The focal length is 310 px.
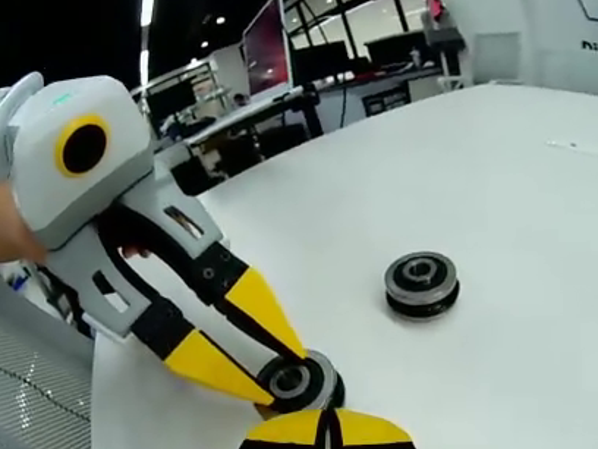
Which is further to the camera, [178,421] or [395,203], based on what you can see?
[395,203]

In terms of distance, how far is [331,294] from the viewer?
0.657 feet

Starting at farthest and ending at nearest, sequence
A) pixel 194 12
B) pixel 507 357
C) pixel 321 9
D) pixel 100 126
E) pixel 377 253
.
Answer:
pixel 321 9
pixel 194 12
pixel 377 253
pixel 507 357
pixel 100 126

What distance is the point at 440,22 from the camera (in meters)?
1.884

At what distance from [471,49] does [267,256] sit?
7.681ft

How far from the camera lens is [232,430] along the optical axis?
13.1 centimetres

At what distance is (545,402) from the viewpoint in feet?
0.278

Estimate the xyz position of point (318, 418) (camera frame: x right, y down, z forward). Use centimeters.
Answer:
(0.5, 6.4, 8.9)

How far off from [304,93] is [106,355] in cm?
60.9

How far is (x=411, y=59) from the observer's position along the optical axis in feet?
7.900

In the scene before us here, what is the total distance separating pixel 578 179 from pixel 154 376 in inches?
16.28

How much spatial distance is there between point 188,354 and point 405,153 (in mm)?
375

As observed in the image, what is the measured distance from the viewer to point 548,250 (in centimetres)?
16.0

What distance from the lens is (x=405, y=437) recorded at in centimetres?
7.0

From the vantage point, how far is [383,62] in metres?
2.836

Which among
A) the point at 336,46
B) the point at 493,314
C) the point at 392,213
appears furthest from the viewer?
the point at 336,46

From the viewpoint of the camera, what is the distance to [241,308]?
0.134 meters

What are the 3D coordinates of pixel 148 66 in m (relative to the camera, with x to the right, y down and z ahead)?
(-2.551, -2.680, 4.299)

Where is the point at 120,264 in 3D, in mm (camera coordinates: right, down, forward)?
(-87, 17, 132)

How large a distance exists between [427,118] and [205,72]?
5.009 m

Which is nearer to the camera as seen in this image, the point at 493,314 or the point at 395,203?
the point at 493,314

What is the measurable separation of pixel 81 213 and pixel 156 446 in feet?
0.433

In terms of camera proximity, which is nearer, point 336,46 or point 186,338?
point 186,338
